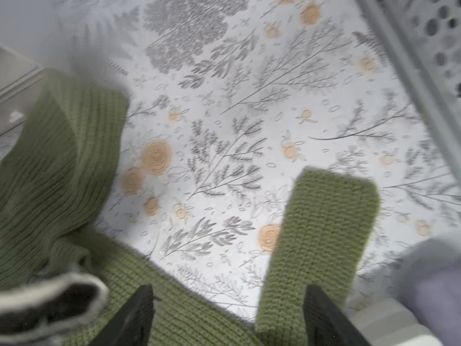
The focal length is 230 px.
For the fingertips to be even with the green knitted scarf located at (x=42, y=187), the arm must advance 7.8 inches.
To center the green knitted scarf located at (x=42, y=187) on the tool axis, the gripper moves 9.8 inches to the left and 2.9 inches down.
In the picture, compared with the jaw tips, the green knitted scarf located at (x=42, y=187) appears higher.
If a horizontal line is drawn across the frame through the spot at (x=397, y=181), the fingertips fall below it.
